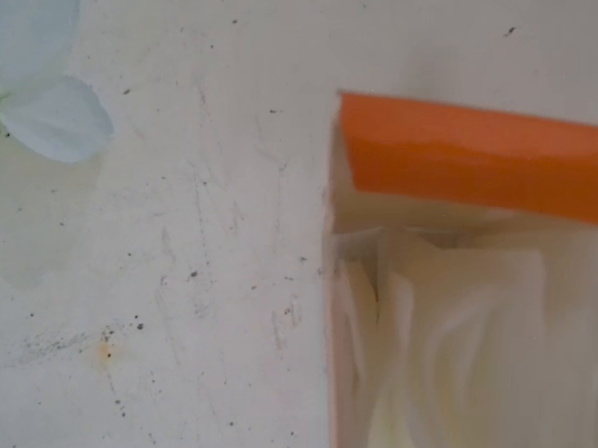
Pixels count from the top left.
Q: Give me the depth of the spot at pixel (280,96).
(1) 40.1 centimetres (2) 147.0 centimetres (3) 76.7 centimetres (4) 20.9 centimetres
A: 4
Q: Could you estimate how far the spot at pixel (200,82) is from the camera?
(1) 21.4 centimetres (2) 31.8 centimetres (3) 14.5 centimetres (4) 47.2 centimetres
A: 1
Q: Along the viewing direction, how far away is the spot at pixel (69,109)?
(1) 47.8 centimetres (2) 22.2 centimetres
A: 2
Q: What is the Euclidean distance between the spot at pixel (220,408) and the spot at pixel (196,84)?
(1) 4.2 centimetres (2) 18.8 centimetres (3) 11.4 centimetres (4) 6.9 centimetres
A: 3
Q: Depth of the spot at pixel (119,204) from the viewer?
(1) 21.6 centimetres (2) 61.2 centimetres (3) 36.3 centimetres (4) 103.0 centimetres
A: 1
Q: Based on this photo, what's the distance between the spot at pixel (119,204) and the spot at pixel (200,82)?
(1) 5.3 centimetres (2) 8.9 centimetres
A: 1
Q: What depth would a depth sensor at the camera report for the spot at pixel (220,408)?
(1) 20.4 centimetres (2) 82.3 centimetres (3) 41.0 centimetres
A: 1
